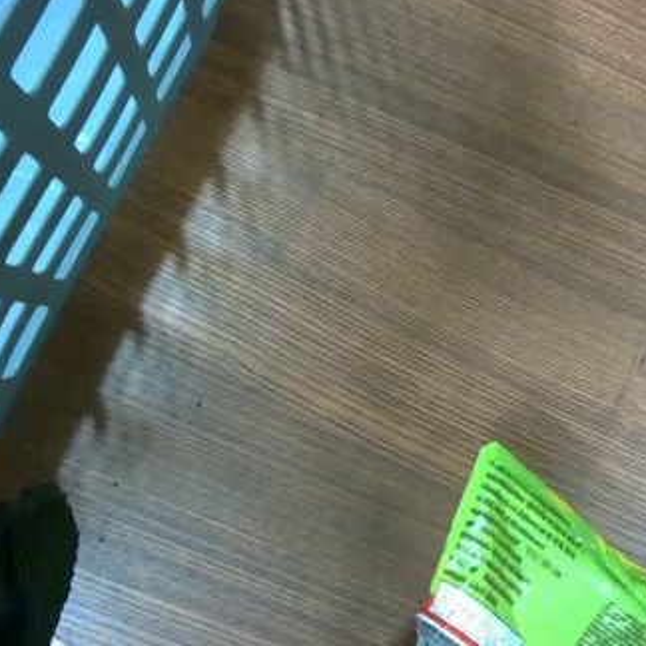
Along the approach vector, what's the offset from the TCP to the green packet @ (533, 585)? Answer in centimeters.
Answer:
10.4 centimeters forward.
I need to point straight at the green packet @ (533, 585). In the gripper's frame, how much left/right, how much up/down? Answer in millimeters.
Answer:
The gripper should go 52 millimeters to the right and 141 millimeters down.
